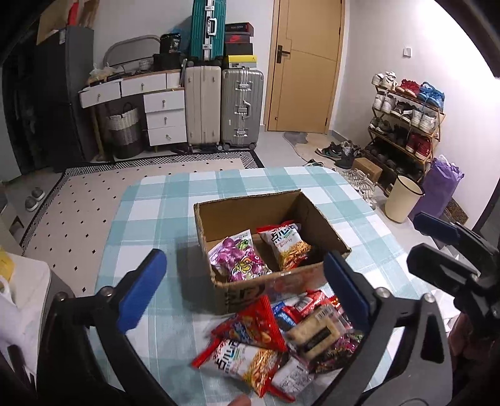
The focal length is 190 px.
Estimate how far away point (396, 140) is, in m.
1.25
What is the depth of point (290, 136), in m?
2.23
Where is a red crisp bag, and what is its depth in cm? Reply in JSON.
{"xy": [254, 326], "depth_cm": 19.9}
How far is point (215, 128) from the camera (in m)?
1.64
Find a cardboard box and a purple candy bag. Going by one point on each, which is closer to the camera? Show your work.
Cardboard box: pixel (365, 165), depth ≈ 143.4 cm
Purple candy bag: pixel (233, 257), depth ≈ 29.0 cm
Comparison: 29.0 < 143.4
Closer to the camera: purple candy bag
